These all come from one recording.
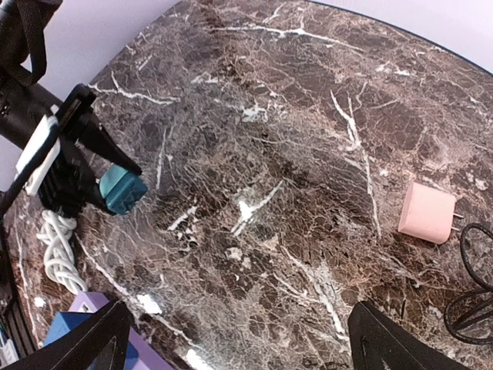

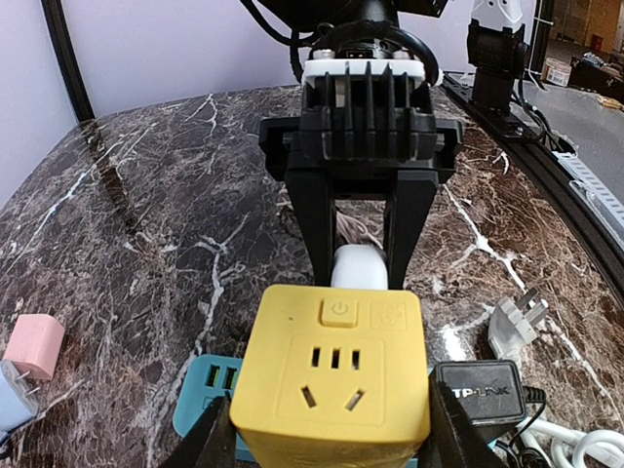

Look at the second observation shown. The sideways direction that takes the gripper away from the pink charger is right.
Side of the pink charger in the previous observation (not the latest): right.
